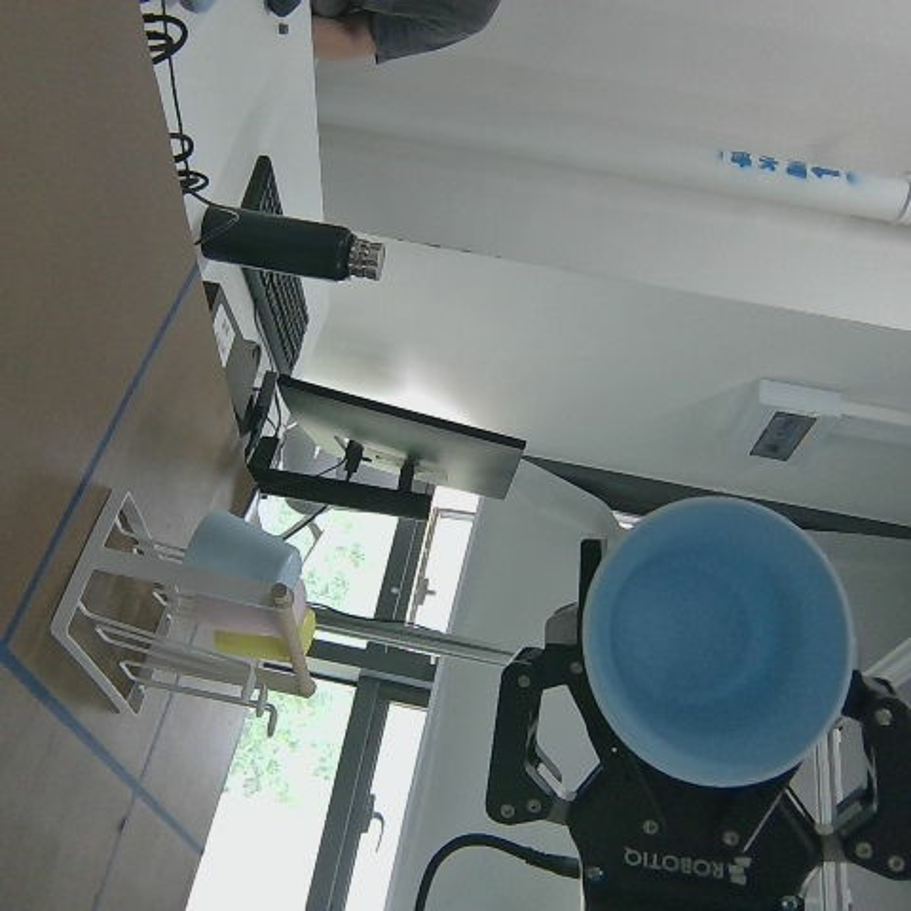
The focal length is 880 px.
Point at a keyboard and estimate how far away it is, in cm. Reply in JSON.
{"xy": [279, 302], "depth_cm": 151.2}
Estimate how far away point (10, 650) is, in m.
0.61
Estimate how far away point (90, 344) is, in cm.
65.7
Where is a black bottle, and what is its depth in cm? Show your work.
Position in the image: (238, 236)
Opposite edges: (287, 271), (296, 219)
Apparent span = √((296 − 287)² + (271 − 219)²) = 53 px
Real span ≈ 6.4 cm
Distance = focal length × real span ÷ apparent span = 880 × 6.4 ÷ 53 = 106.3 cm
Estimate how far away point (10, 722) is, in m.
0.63
